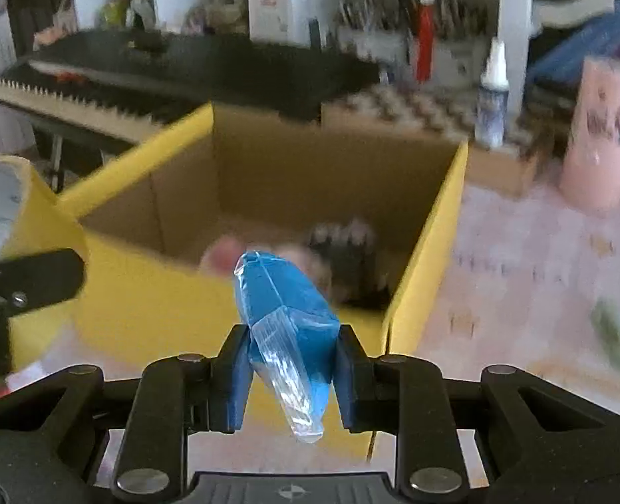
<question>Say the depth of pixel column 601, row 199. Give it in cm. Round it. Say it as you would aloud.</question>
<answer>forty-eight centimetres</answer>
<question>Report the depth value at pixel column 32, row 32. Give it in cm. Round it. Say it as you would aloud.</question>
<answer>one hundred eighty-seven centimetres</answer>
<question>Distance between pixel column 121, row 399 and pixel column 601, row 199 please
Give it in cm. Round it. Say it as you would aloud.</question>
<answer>fifty-four centimetres</answer>
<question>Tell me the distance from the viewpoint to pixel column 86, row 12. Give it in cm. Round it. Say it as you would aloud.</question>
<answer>one hundred twenty centimetres</answer>
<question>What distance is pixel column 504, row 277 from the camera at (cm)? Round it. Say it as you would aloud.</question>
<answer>forty-one centimetres</answer>
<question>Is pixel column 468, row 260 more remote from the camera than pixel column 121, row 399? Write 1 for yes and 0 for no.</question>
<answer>1</answer>
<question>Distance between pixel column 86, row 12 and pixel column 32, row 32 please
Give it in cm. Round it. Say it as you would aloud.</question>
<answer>ninety-seven centimetres</answer>
